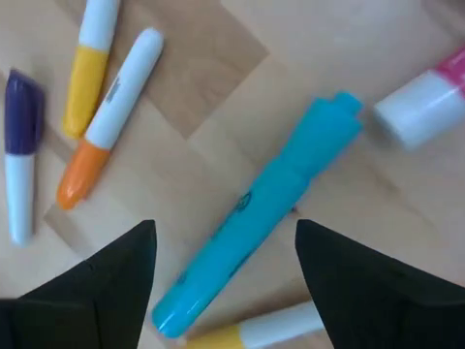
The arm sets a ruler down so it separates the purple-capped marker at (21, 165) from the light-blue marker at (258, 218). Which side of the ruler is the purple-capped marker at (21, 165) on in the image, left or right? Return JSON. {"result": "left"}
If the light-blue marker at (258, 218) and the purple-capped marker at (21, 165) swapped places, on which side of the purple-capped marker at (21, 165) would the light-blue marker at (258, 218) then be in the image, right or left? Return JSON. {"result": "left"}
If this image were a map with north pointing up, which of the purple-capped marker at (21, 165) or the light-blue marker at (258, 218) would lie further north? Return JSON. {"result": "the purple-capped marker"}
